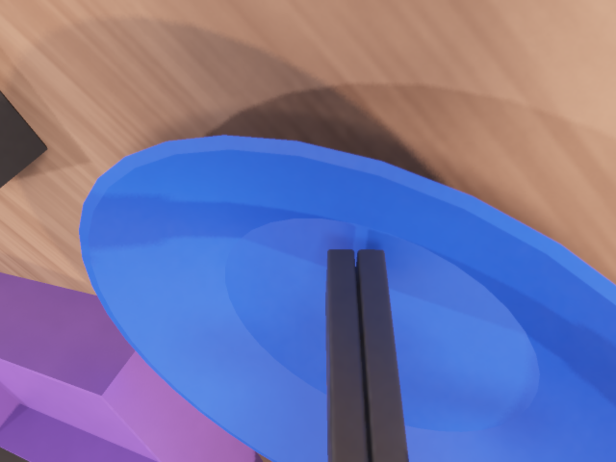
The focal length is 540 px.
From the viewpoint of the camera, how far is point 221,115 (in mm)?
124

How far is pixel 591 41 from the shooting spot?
81 mm

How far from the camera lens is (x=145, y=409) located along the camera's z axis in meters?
0.21

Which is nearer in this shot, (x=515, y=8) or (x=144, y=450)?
(x=515, y=8)

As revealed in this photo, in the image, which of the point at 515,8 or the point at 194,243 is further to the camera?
the point at 194,243

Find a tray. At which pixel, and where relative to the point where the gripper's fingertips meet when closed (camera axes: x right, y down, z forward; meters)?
(51,349), offset (-0.113, 0.037, 0.087)

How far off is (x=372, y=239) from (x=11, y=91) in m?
0.11

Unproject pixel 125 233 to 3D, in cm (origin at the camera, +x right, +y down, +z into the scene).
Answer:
(-4.9, 0.1, 14.3)

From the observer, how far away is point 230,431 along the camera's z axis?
0.21 m

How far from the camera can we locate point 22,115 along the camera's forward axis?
6.26 inches

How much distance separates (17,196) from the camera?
0.20m

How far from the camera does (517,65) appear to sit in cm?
8.8

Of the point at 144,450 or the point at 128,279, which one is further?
the point at 144,450

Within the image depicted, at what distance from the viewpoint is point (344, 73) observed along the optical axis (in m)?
0.10

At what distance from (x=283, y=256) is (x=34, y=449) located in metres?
0.40

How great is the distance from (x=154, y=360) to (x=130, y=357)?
14 millimetres

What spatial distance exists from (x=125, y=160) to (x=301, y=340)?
0.09m

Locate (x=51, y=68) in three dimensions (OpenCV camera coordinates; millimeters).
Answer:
(-66, -42, 138)

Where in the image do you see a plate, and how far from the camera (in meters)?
(461,297), 0.126 meters
